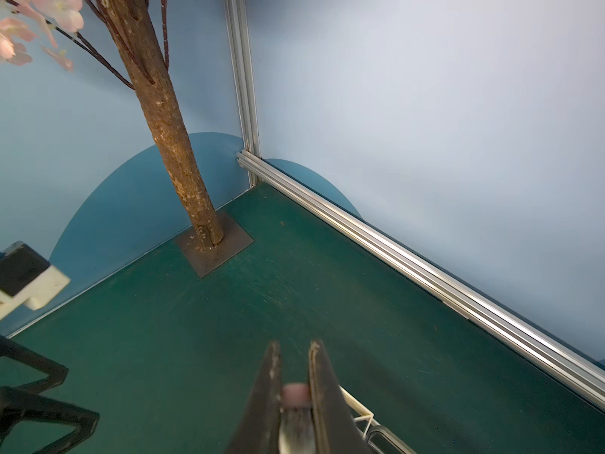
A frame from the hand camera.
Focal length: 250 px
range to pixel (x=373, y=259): 61 cm
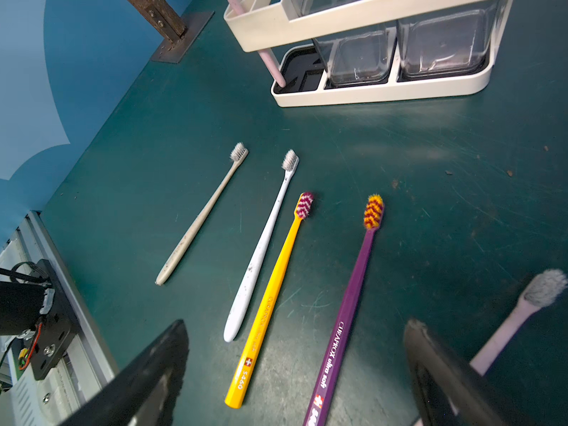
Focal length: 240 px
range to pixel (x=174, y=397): 9 cm
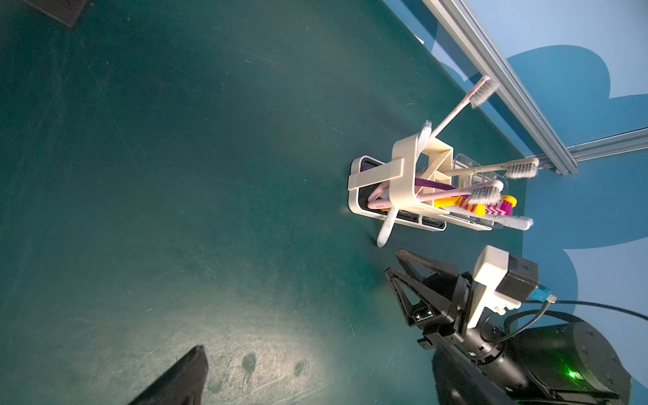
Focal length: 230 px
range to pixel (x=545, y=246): 63 cm
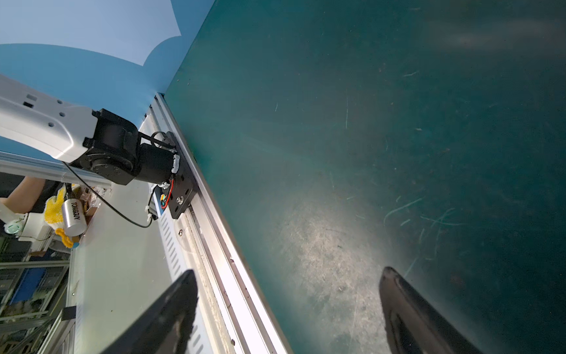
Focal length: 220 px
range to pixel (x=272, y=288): 24 cm
